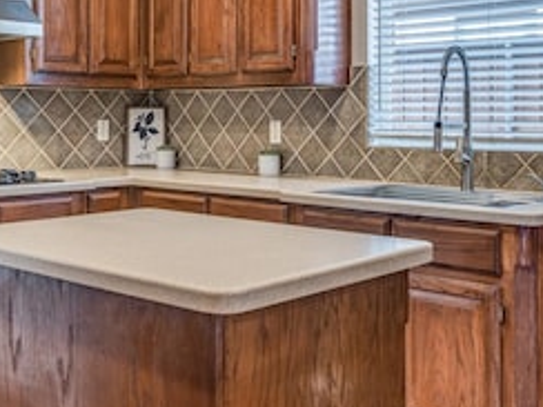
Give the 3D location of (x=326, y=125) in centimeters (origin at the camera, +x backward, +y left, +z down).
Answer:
(-394, -26, -38)

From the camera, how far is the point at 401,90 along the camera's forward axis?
12.1 ft

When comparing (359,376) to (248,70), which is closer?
(359,376)

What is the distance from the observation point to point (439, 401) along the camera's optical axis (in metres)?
2.90

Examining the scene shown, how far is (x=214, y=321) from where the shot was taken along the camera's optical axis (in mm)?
1404

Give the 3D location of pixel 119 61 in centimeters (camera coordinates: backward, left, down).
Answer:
(-430, 82, -77)

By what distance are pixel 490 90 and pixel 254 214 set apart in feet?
3.63

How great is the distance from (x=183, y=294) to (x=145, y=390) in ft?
0.85

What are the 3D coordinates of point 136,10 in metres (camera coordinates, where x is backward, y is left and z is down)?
(-4.35, 0.74, -1.06)

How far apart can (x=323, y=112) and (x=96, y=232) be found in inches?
85.5

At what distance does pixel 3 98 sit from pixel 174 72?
35.2 inches

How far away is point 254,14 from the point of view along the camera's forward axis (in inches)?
149

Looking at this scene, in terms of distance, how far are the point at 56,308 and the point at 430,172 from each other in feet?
7.24

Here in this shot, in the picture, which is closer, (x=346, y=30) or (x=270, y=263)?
(x=270, y=263)

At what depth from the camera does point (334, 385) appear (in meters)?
1.63

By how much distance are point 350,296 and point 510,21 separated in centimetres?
205

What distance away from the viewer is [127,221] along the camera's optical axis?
214 cm

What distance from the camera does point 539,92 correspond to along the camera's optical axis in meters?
3.21

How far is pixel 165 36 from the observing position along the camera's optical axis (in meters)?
4.26

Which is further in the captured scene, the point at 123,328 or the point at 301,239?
the point at 301,239

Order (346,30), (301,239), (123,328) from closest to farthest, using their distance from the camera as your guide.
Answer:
(123,328) < (301,239) < (346,30)

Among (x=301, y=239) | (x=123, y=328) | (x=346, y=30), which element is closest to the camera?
(x=123, y=328)

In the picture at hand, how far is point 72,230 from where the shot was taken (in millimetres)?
1981
